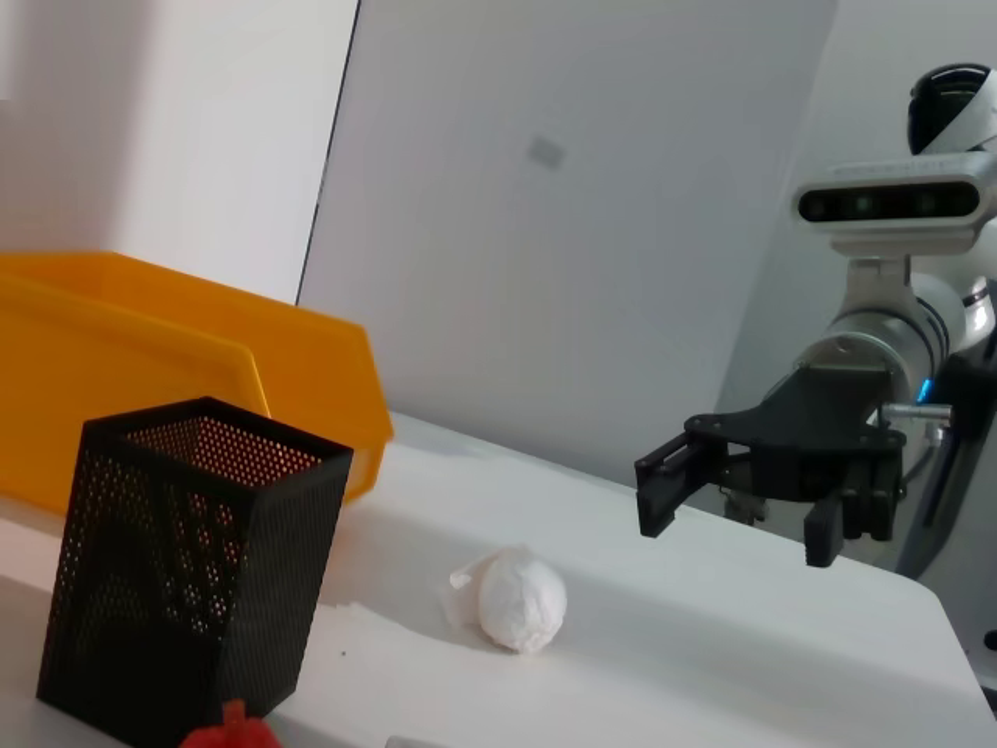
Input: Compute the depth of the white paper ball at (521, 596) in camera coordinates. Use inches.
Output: 18.4 inches
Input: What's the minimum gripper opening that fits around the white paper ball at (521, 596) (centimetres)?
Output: 4.6 centimetres
